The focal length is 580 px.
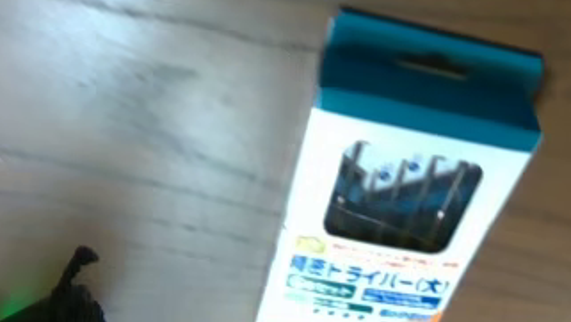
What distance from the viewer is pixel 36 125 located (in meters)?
0.220

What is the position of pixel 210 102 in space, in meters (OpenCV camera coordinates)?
(-0.025, -0.021, 0.208)

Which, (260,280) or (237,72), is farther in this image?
(260,280)

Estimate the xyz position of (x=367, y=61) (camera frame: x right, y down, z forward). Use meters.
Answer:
(0.027, -0.033, 0.186)

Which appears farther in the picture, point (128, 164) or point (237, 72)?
point (128, 164)

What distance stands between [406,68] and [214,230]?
0.357ft

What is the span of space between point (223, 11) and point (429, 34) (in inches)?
2.62

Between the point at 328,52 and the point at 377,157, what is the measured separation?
0.038 meters

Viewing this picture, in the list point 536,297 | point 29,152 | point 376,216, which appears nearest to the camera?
point 376,216

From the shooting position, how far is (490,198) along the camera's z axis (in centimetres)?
19.7

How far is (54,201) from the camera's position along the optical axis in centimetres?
24.3

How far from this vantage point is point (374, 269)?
0.223 metres

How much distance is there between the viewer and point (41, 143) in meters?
0.225

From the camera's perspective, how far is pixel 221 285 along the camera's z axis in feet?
0.886

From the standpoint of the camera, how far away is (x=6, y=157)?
0.757 ft

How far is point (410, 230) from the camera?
0.210 meters

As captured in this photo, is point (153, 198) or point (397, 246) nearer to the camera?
point (397, 246)

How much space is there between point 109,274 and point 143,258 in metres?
0.019

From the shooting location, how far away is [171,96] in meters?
0.208

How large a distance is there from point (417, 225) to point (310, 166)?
4.7 centimetres

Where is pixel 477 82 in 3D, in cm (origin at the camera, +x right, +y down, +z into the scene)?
(6.6, -2.7, 18.9)

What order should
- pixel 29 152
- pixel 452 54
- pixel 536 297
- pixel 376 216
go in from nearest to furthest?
pixel 452 54
pixel 376 216
pixel 29 152
pixel 536 297

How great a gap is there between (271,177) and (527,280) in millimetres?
129
